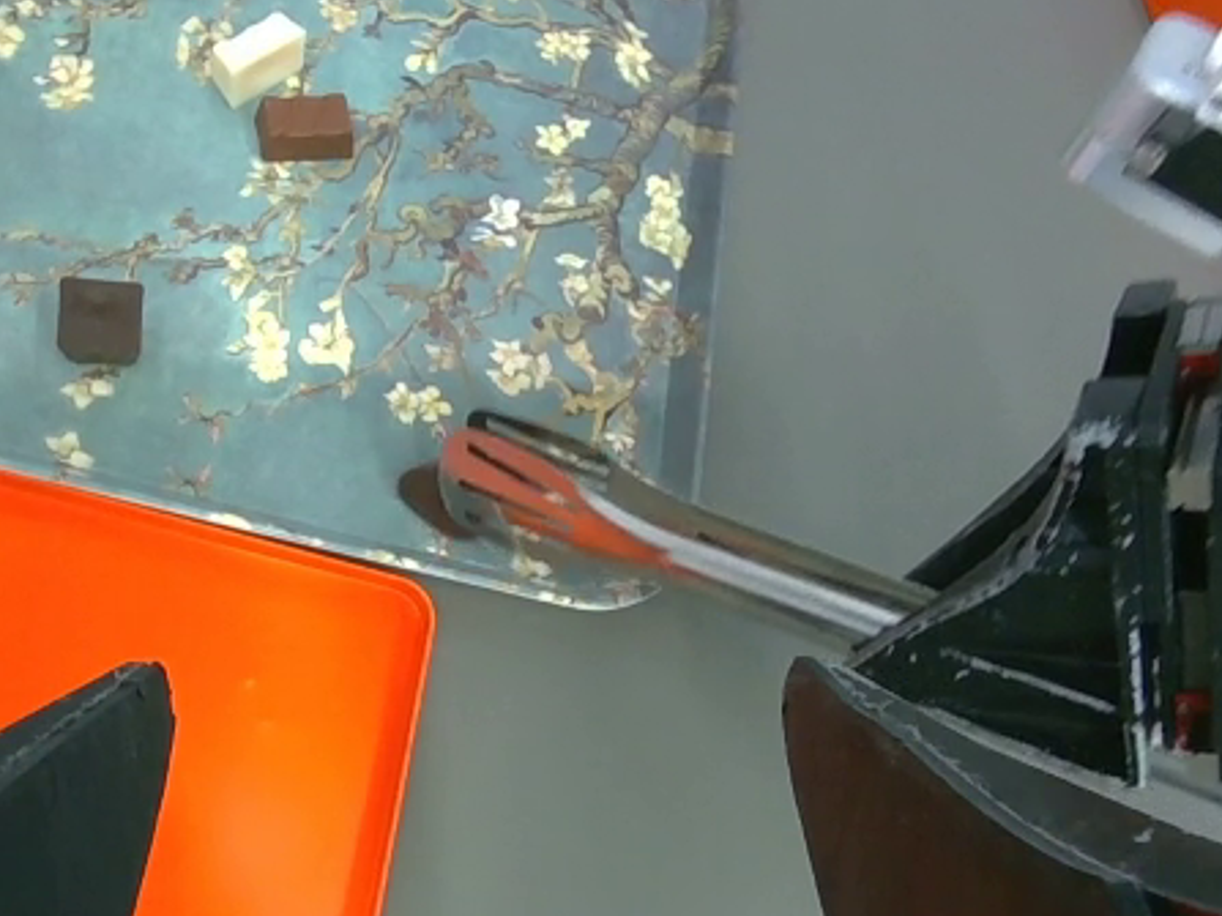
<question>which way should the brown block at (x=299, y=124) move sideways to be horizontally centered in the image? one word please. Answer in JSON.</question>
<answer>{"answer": "right"}</answer>
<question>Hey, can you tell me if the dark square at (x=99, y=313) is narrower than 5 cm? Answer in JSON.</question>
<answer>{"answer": true}</answer>
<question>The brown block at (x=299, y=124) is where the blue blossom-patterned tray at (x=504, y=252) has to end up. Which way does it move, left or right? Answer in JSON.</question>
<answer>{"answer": "left"}</answer>
